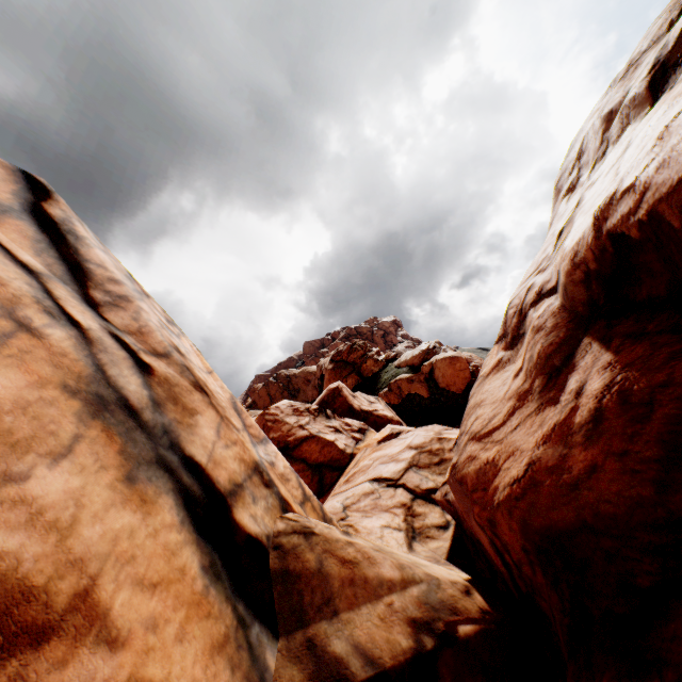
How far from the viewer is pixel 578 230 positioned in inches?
247

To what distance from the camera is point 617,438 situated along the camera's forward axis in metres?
4.54

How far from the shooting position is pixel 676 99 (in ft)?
17.0

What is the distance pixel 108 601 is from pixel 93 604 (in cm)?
15

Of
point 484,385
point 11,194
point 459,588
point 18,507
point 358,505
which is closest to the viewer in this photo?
point 18,507

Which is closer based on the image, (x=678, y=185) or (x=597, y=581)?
(x=678, y=185)

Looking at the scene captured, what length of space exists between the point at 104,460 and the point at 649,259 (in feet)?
25.3

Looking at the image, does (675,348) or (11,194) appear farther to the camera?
(11,194)

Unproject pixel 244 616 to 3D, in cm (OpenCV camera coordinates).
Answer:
(-131, 374, 463)

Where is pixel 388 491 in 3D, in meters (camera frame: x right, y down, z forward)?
(1.60, 5.10, 11.52)

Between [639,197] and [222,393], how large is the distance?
29.3ft

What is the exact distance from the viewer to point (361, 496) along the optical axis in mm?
11688

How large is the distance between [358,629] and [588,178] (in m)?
12.7

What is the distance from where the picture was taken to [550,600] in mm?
4961

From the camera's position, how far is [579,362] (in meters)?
5.81

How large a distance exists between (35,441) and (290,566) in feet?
13.8

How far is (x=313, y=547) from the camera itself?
607 centimetres

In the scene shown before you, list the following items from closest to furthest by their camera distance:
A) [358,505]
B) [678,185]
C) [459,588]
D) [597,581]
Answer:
1. [678,185]
2. [597,581]
3. [459,588]
4. [358,505]

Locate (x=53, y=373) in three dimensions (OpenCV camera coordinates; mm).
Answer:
(-3563, 403, 4230)

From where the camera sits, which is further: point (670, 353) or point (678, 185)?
point (670, 353)

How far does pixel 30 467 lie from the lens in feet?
11.1

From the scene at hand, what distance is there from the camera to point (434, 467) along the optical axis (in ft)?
40.1

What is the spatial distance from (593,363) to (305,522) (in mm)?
5940
